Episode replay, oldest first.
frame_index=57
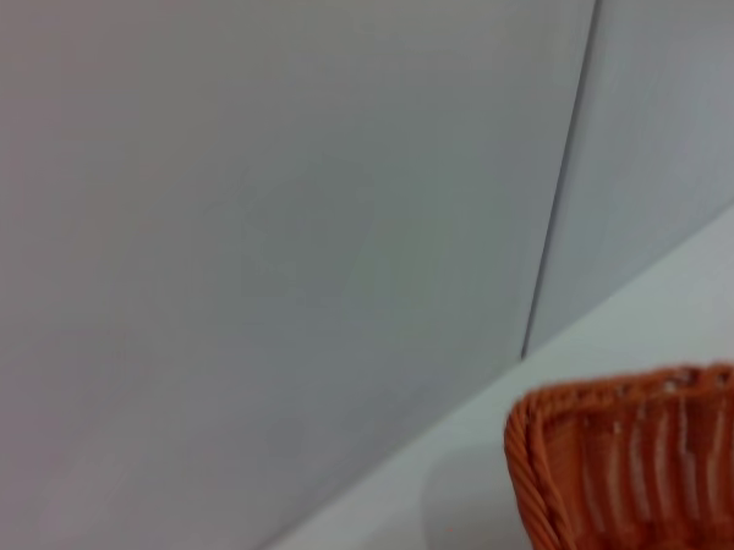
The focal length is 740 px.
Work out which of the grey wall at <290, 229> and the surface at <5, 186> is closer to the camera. The surface at <5, 186>.
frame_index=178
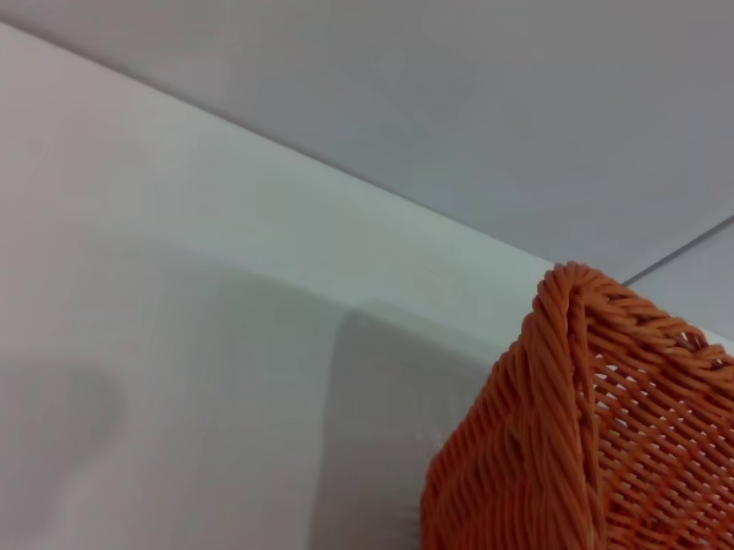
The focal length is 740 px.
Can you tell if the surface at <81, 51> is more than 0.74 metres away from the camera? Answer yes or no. No.
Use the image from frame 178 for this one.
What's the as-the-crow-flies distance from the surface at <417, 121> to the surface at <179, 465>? ~0.190 metres.
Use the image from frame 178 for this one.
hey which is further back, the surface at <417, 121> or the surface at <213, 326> The surface at <417, 121>.
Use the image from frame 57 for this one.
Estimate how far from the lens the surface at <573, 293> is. ~0.474 metres.
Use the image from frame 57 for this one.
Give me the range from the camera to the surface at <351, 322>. ~0.314 metres.
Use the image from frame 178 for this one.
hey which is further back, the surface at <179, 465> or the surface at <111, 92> The surface at <111, 92>.
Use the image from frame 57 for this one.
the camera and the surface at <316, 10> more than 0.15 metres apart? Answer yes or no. Yes.
